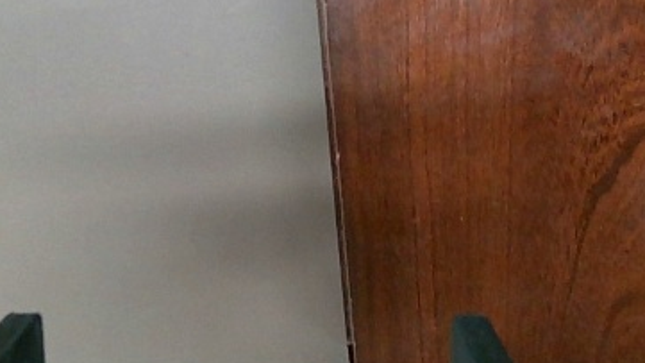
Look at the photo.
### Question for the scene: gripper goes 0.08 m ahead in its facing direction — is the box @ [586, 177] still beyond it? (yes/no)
yes

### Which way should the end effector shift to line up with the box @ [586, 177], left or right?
right

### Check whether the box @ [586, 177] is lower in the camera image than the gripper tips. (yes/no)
no

